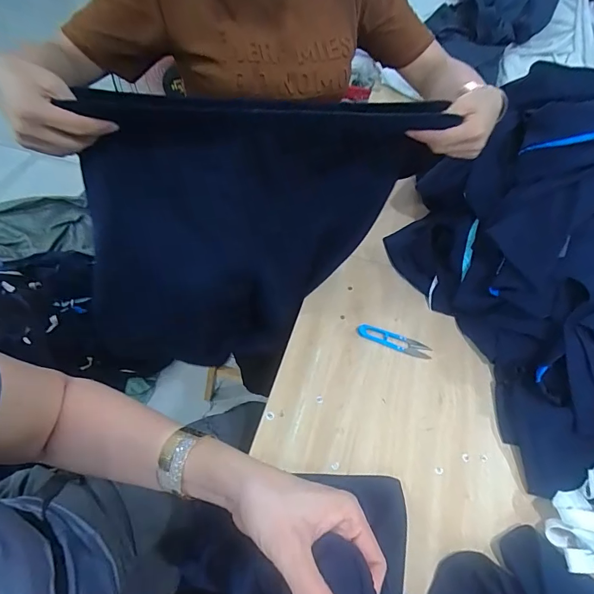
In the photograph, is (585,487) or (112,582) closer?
(112,582)

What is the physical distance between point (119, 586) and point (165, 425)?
208 mm

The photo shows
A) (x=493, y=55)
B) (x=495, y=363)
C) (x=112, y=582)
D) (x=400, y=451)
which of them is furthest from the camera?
(x=493, y=55)

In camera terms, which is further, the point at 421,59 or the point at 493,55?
the point at 493,55

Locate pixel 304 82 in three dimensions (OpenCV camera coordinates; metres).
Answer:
(0.012, -0.338, 0.653)

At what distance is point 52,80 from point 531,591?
74.3 cm

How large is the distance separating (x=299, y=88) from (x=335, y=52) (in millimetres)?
82

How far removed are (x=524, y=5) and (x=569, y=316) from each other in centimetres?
94.6

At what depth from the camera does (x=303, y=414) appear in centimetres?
58.2

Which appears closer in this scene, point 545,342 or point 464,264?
point 545,342

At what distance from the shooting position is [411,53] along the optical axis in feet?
2.252

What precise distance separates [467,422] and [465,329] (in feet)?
0.523

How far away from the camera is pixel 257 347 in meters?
0.746

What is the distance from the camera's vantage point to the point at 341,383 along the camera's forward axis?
24.14 inches

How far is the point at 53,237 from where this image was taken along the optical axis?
1.695 metres

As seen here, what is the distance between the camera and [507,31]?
108.6cm

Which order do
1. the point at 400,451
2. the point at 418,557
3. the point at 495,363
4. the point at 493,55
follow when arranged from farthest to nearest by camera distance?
the point at 493,55
the point at 495,363
the point at 400,451
the point at 418,557

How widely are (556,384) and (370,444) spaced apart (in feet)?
0.909

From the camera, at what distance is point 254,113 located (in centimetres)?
44.0

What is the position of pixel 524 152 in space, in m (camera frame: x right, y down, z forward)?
(0.361, -0.229, 0.658)

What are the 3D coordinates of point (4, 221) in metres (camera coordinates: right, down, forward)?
(-1.147, -0.295, 1.628)

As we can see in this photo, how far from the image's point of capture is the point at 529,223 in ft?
1.984

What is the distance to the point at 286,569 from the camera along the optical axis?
10.01 inches
